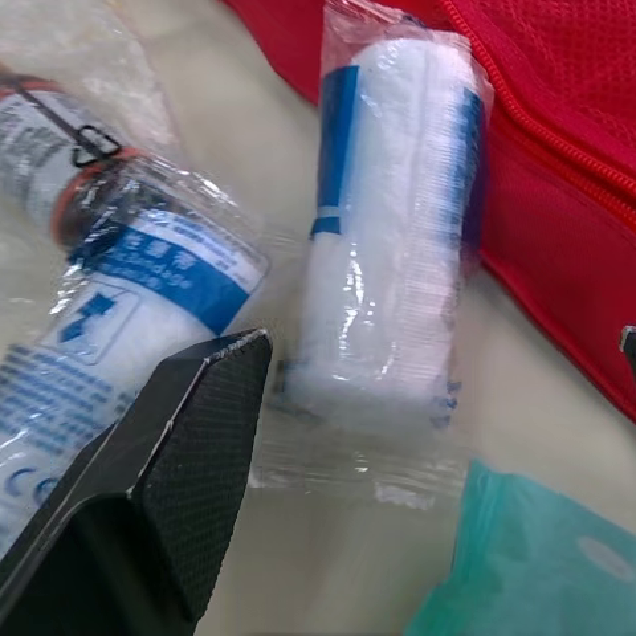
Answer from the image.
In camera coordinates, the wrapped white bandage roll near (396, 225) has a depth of 0.11 meters.
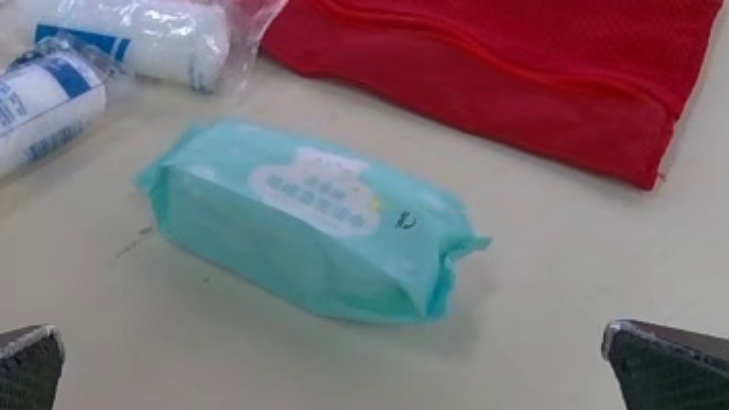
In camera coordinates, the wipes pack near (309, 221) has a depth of 0.23 meters.
